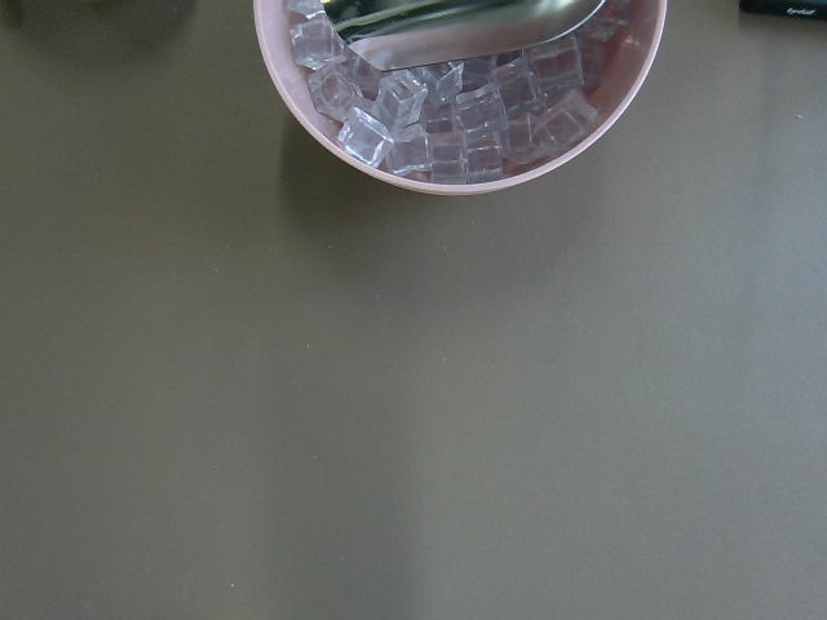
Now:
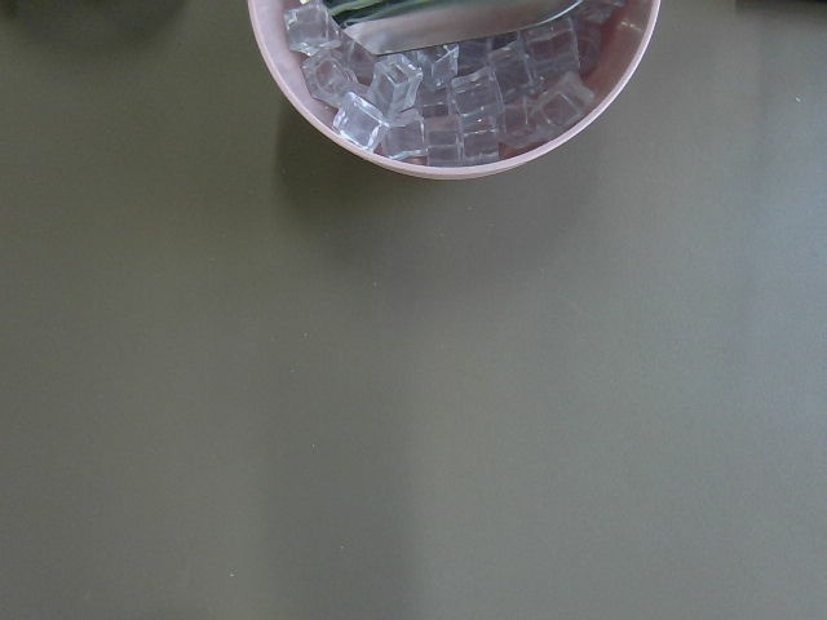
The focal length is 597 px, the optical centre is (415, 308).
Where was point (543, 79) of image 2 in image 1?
[547, 96]
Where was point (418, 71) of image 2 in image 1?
[422, 87]
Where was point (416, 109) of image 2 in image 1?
[421, 124]
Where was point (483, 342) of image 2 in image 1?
[485, 356]
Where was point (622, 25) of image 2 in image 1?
[626, 43]
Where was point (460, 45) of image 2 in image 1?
[465, 62]
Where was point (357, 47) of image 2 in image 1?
[362, 62]
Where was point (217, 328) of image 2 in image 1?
[220, 339]
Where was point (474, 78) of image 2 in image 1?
[479, 94]
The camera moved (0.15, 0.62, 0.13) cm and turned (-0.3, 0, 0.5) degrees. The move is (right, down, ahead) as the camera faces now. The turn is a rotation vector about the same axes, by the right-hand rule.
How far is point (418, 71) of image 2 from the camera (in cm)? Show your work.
Match in image 1: (422, 87)
Lens distortion: small
Corrected for the turn = (422, 87) rotated by (0.3, 0, -0.5) degrees = (420, 83)
Disparity in y = 83 − 71 = 12 px
Pixels from centre = 83 − 308 = -225 px
Depth = (focal length × move down − pixels from centre × move ahead) ÷ disparity = (597 × 0.62 − (-225) × 0.13) ÷ 12 = (370.14 − (-29.25)) ÷ 12 = 399.39 ÷ 12 = 33.3 cm
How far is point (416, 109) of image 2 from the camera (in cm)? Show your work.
Match in image 1: (421, 124)
Lens distortion: small
Corrected for the turn = (421, 124) rotated by (0.3, 0, -0.5) degrees = (419, 121)
Disparity in y = 121 − 109 = 12 px
Pixels from centre = 121 − 308 = -187 px
Depth = (focal length × move down − pixels from centre × move ahead) ÷ disparity = (597 × 0.62 − (-187) × 0.13) ÷ 12 = (370.14 − (-24.31)) ÷ 12 = 394.45 ÷ 12 = 32.9 cm
